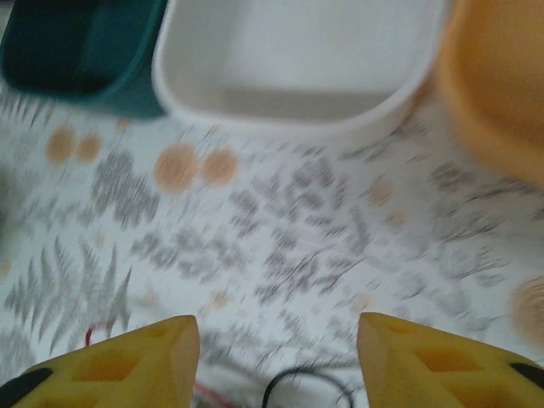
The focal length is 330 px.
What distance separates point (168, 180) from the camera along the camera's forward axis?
26.9 cm

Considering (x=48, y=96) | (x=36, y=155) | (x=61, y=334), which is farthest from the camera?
(x=36, y=155)

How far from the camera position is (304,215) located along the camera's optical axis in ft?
0.73

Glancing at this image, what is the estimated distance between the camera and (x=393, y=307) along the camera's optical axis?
19.3 centimetres

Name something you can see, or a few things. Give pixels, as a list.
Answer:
- cables (302,371)

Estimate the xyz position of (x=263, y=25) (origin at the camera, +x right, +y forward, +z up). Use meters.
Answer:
(-0.009, 0.258, 0.140)

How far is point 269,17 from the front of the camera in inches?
10.13

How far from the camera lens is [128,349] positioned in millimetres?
71

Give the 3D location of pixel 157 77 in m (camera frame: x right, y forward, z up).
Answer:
(-0.072, 0.203, 0.077)

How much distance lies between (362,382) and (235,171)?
161 mm

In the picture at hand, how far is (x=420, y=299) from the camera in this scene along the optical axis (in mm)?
189

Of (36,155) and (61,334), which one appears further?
(36,155)

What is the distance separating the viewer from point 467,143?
0.571 ft

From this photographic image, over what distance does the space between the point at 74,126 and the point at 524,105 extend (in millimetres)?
365

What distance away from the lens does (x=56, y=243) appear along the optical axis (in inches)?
11.98

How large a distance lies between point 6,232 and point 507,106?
0.44 meters

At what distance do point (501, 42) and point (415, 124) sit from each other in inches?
2.55

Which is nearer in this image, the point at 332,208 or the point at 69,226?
the point at 332,208
